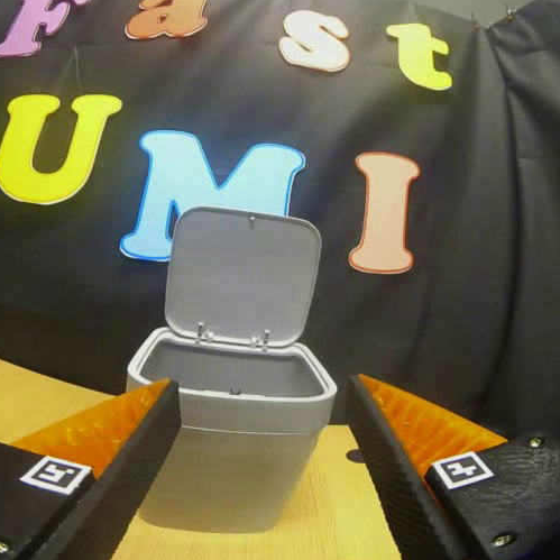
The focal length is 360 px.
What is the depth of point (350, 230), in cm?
77.1
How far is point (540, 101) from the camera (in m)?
0.72
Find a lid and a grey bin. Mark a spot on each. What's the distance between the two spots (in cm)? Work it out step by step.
Lid: at (246, 253), depth ≈ 47.0 cm
Grey bin: at (256, 385), depth ≈ 48.8 cm
Gap across the image ≈ 22.8 cm
Depth gap = 48.8 − 47.0 = 1.8 cm
Distance = √(gap across the image² + depth gap²) = √(22.8² + 1.8²) = 22.9 cm
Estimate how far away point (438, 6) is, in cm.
89.4
